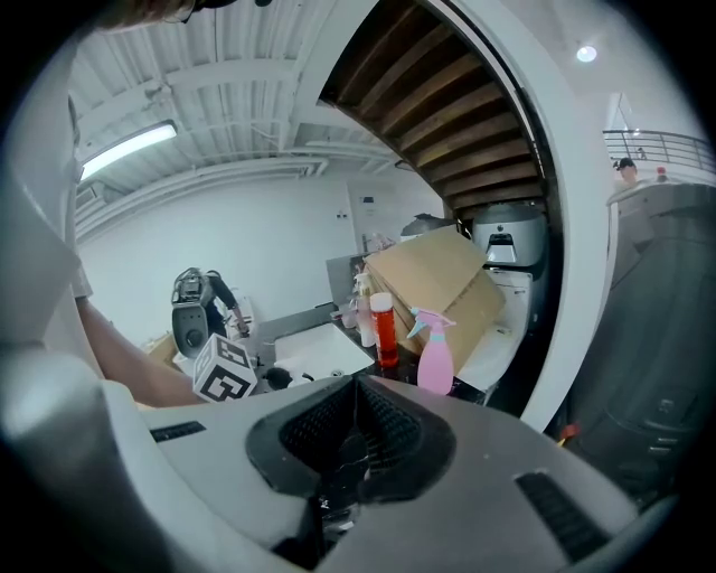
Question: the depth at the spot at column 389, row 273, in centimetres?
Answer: Approximately 47.7 cm.

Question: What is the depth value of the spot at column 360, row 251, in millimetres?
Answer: Approximately 3094 mm.

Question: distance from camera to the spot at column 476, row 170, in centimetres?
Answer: Approximately 144.6 cm.

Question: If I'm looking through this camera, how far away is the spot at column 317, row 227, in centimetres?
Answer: Approximately 262.1 cm.

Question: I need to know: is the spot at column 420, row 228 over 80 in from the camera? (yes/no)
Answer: No.

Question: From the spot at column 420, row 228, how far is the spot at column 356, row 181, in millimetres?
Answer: Approximately 2075 mm.

